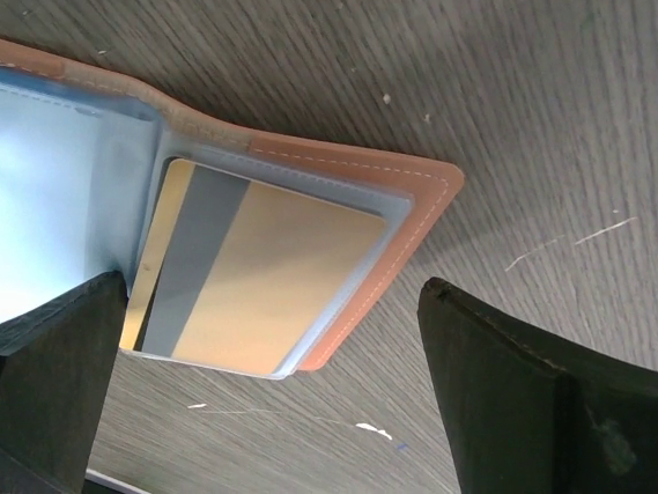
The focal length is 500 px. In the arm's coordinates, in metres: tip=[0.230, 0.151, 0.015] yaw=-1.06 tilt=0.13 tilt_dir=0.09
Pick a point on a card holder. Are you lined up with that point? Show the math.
Card holder: pixel (24, 215)
Spot straight below the gripper: (269, 283)
Offset right in the image: about -0.062 m
Offset up in the image: about 0.029 m
Image right, in the arm's axes = (cos(yaw), sin(yaw)) = (cos(-1.06), sin(-1.06)) = (0.489, -0.872)
Image up, in the arm's axes = (-sin(yaw), cos(yaw)) = (0.872, 0.489)
Move = offset right * image right + offset up * image up = -0.062 * (0.489, -0.872) + 0.029 * (0.872, 0.489) = (-0.005, 0.068) m
Goal = tip + move = (0.230, 0.151) + (-0.005, 0.068) = (0.225, 0.219) m
Distance to move = sqrt((-0.005)^2 + 0.068^2) = 0.068 m
Lined up (within 0.02 m)? 0.068 >= 0.02, so no
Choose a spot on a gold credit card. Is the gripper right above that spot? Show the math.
Gold credit card: pixel (256, 248)
Spot straight below the gripper: (269, 283)
Offset right in the image: about -0.004 m
Offset up in the image: about 0.022 m
Image right, in the arm's axes = (cos(yaw), sin(yaw)) = (cos(-1.06), sin(-1.06)) = (0.489, -0.872)
Image up, in the arm's axes = (-sin(yaw), cos(yaw)) = (0.872, 0.489)
Move = offset right * image right + offset up * image up = -0.004 * (0.489, -0.872) + 0.022 * (0.872, 0.489) = (0.017, 0.014) m
Goal = tip + move = (0.230, 0.151) + (0.017, 0.014) = (0.247, 0.165) m
Distance to move = sqrt(0.017^2 + 0.014^2) = 0.022 m
Lined up (within 0.02 m)? 0.022 >= 0.02, so no
